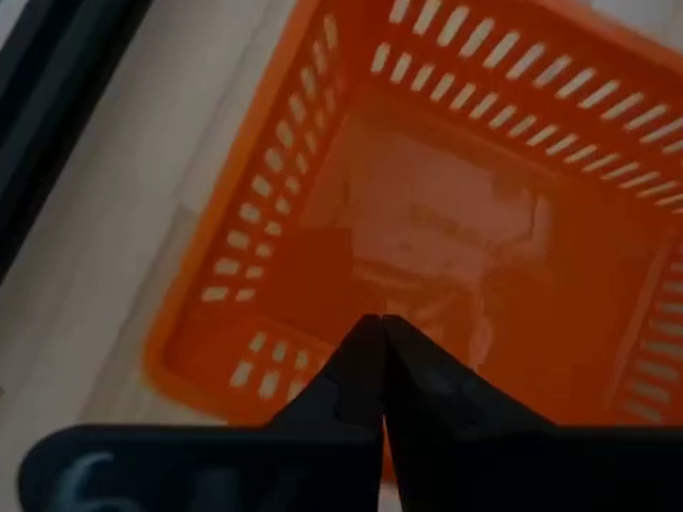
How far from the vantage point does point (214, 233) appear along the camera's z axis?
0.305 ft

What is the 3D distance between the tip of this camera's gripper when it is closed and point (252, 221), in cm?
4.5

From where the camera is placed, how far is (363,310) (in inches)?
5.75

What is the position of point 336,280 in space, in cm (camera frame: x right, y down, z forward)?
(-0.2, 0.8, 14.7)

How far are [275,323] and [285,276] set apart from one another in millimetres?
15

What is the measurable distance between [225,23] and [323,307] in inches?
3.79

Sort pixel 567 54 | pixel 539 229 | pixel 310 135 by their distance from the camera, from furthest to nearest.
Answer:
pixel 539 229 → pixel 310 135 → pixel 567 54

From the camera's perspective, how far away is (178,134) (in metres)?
0.145

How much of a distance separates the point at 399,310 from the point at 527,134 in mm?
68

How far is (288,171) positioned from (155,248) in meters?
0.051

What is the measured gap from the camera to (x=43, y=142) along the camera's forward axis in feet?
0.438

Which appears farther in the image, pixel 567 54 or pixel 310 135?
pixel 310 135

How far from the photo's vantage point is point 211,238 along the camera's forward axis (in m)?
0.093

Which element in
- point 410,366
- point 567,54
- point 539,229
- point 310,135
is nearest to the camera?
point 410,366

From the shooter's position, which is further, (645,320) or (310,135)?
(645,320)

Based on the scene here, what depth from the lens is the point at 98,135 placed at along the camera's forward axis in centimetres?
14.3

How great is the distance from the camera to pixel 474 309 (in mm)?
151

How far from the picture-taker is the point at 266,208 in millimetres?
121

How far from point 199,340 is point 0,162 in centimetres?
8.0

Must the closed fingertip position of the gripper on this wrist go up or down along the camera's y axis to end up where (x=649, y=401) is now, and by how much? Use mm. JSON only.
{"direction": "down", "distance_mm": 27}

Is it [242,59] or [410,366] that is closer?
[410,366]

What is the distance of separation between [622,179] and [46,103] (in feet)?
0.581

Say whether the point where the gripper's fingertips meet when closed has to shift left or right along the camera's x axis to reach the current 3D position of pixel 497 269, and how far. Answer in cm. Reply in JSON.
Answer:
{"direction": "right", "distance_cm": 4.1}

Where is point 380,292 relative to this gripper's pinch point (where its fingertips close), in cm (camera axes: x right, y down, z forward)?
(0.2, -0.9, 3.8)

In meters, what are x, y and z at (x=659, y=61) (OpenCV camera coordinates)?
(0.071, -0.043, 0.101)

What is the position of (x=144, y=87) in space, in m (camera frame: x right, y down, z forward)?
(-0.062, -0.053, 0.145)

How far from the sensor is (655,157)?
0.131 metres
